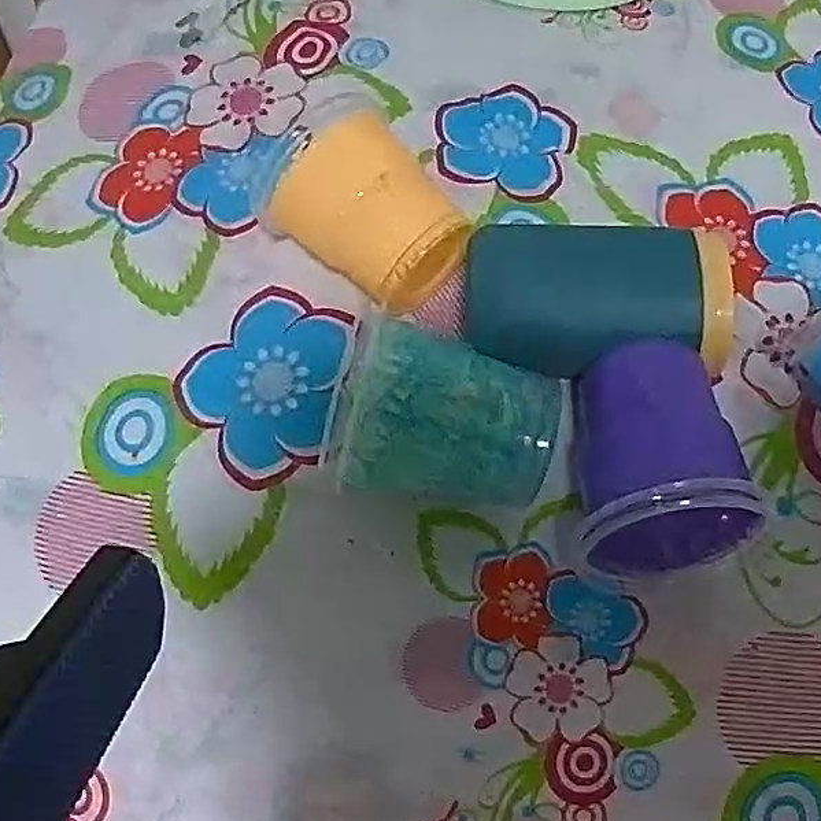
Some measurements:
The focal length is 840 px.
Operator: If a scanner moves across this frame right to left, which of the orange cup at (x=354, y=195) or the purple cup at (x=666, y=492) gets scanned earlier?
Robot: the purple cup
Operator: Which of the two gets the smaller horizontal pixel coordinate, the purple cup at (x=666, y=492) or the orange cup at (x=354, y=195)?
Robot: the orange cup
